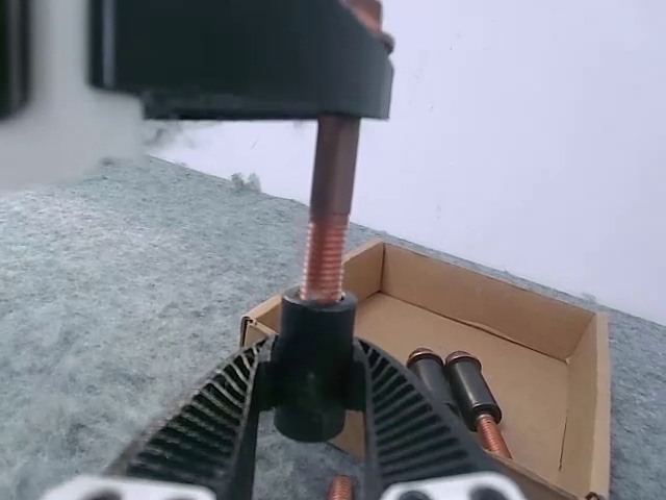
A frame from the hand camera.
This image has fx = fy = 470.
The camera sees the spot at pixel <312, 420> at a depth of 11.7 cm.
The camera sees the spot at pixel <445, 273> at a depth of 40.4 cm.
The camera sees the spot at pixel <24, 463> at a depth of 20.8 cm.
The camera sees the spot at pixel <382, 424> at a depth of 9.1 cm.
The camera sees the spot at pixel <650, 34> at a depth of 42.0 cm.
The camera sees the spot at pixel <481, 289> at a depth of 39.4 cm.
